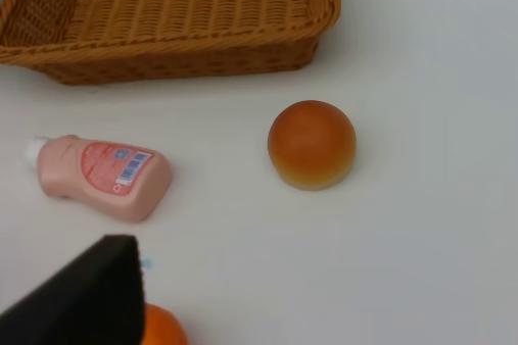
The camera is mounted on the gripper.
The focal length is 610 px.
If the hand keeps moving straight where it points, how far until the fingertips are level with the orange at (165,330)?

Around 0.160 m.

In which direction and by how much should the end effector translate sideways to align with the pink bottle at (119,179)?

0.147 m to the left.

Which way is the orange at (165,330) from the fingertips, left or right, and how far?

0.090 m to the left.

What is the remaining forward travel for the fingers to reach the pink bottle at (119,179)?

Around 0.276 m.

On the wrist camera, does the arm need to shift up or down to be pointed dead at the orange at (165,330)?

Down.

